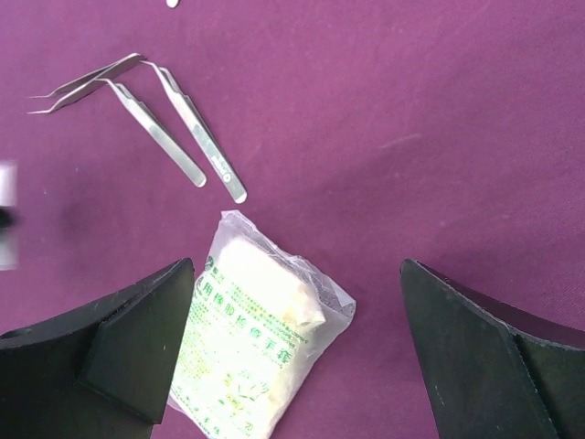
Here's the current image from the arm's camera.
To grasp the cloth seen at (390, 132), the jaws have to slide right.
